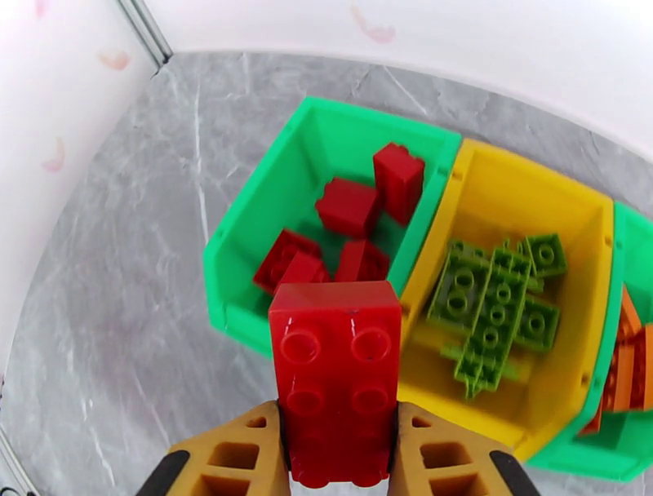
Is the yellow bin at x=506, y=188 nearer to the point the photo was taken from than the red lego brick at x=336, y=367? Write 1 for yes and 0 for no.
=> 0
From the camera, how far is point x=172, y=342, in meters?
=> Maybe 0.269 meters.
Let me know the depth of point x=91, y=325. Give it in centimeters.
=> Maybe 29.0 centimeters.
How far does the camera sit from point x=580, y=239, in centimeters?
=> It's 20.1 centimeters away.
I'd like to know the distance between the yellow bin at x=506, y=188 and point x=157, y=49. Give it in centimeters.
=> approx 60.3 centimeters
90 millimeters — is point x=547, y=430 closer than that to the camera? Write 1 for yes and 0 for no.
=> 0
